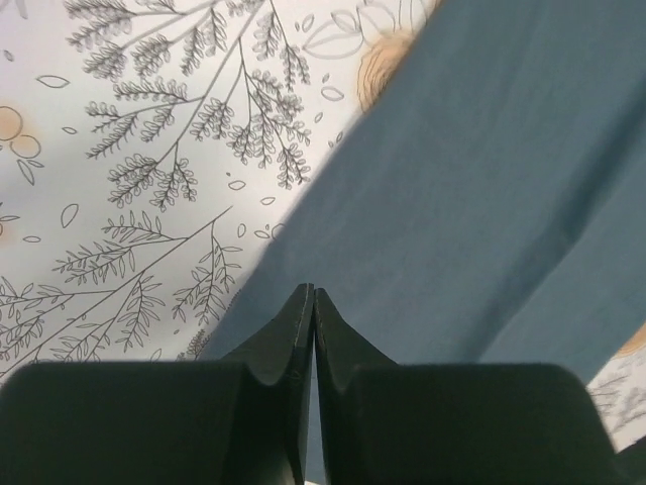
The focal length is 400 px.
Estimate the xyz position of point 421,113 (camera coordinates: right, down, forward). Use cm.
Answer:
(4.9, -6.1, 18.0)

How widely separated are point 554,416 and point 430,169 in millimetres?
172

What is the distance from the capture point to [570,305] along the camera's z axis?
244 mm

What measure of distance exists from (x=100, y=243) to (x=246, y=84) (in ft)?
0.297

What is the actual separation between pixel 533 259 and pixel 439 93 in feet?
0.367

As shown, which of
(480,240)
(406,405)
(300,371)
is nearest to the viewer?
(406,405)

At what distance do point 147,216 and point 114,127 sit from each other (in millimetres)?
37

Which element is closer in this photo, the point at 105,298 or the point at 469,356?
the point at 105,298

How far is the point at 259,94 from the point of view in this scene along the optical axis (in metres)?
0.162

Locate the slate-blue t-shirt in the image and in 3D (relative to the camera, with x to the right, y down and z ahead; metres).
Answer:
(485, 202), at (0.088, -0.023, 0.204)

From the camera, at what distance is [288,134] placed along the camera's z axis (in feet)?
0.559

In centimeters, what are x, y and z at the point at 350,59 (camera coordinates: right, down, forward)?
(1.5, -7.9, 16.6)

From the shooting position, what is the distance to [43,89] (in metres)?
0.144

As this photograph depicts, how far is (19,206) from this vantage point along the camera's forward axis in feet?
0.509

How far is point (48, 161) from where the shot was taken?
0.500 ft

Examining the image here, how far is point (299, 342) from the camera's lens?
91 millimetres

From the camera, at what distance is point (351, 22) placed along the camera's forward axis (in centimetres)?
16.1
